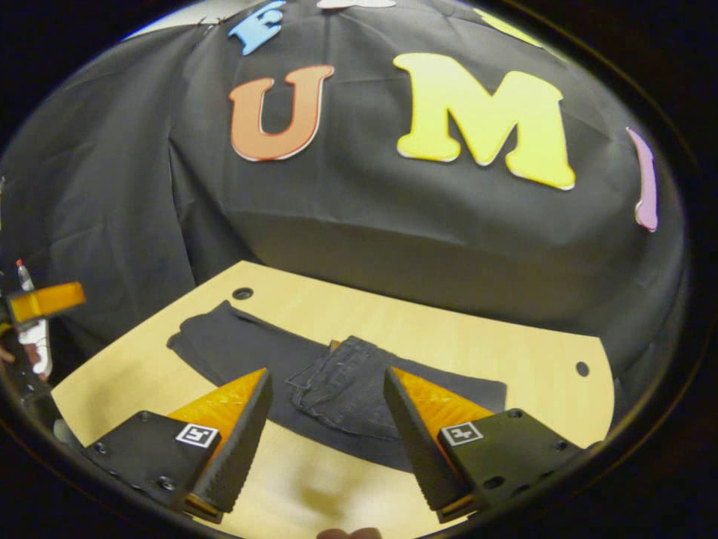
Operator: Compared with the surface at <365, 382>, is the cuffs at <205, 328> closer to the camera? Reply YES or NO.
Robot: NO
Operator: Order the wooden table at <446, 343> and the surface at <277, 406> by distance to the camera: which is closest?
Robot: surface at <277, 406>
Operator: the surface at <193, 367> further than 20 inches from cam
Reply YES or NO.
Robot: NO
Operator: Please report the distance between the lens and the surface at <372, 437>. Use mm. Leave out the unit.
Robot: 242
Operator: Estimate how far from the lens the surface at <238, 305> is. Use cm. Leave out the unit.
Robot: 50.7
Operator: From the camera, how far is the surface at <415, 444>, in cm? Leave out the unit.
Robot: 8.0
